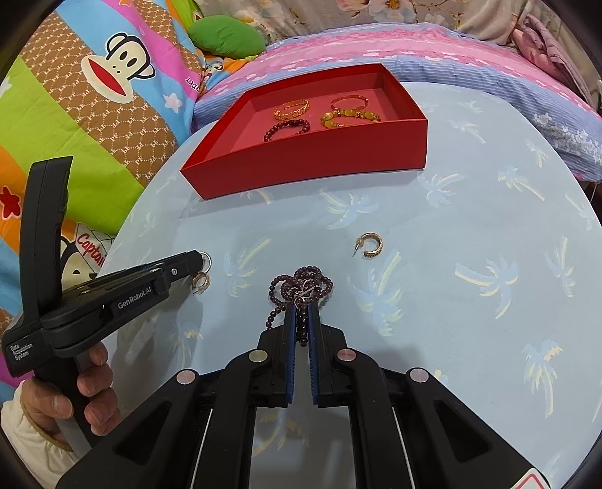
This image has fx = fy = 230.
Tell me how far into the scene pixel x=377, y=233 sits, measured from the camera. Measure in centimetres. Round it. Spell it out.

sixteen centimetres

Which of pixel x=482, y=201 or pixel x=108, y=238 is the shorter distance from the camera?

pixel x=482, y=201

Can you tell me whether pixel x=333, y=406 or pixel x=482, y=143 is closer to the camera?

pixel x=333, y=406

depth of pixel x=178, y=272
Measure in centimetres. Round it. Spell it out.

sixteen centimetres

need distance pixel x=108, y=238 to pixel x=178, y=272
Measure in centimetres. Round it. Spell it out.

thirty-two centimetres

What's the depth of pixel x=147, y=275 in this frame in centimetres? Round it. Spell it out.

eleven centimetres

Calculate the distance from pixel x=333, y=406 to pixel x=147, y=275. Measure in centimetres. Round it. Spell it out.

twelve centimetres

